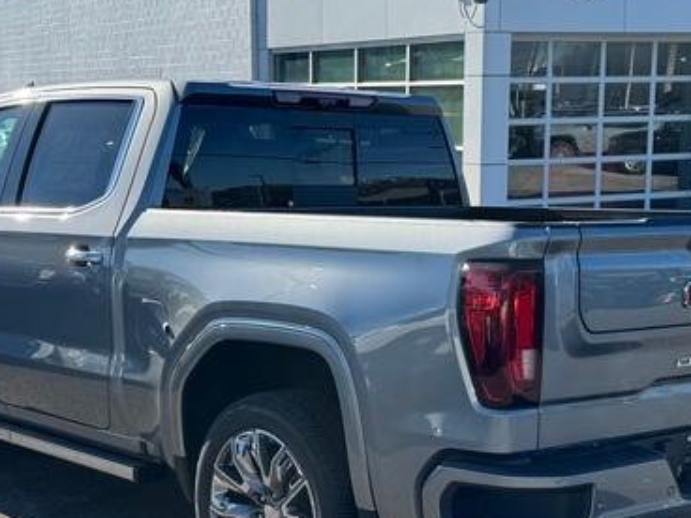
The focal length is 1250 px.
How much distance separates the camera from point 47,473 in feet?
21.5

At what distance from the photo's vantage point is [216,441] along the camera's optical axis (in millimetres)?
4625

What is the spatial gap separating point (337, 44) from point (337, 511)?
17.2 metres

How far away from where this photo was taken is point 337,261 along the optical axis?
163 inches

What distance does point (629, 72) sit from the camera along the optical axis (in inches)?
738

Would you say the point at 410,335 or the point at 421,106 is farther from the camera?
the point at 421,106

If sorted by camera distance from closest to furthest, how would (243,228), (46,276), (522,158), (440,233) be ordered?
(440,233), (243,228), (46,276), (522,158)

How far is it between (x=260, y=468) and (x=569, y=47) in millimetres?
14681

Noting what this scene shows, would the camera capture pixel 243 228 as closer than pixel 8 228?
Yes

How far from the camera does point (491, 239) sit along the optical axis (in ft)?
12.1

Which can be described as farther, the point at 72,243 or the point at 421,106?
the point at 421,106

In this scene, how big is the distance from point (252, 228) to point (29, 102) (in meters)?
1.88

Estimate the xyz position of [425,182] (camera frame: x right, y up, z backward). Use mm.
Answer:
(392, 373, -6181)

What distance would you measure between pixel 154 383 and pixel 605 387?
6.03 ft

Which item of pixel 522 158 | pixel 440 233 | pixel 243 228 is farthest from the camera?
pixel 522 158

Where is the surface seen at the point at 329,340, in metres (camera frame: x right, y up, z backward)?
(-0.05, -0.27, -4.10)

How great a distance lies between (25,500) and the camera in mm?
6086

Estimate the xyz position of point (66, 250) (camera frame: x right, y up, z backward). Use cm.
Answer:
(-117, 3, -524)

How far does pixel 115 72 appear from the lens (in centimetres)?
2963

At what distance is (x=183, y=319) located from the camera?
15.3 feet

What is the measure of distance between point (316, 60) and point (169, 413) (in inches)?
689

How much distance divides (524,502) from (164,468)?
184 cm

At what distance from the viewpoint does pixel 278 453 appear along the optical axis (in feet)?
14.5
